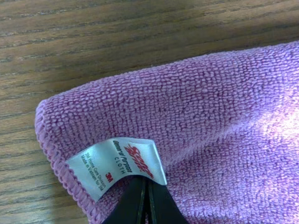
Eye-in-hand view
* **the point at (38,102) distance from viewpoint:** 9.3 cm
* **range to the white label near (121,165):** 8.0 cm
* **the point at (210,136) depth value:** 8.3 cm
